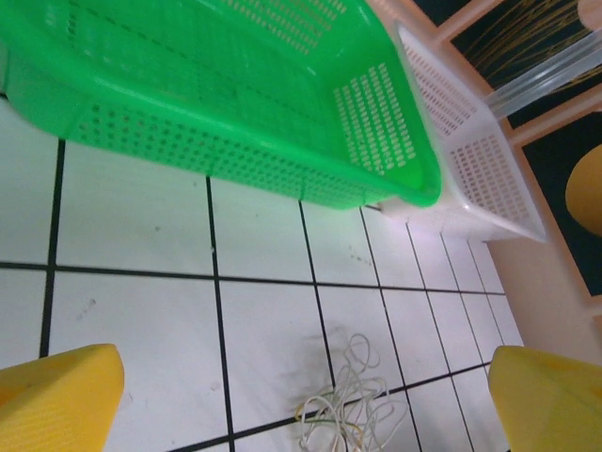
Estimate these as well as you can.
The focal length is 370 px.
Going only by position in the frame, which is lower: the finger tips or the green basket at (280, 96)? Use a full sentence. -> In the frame, the finger tips appear lower than the green basket at (280, 96).
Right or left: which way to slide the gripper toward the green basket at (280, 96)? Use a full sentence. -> With the gripper as reference, the green basket at (280, 96) sits to the left.
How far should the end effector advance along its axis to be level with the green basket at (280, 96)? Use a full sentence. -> Only counting the approach direction, the green basket at (280, 96) is forward of the fingertip plane by 0.347 metres.
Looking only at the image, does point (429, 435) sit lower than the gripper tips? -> Yes.
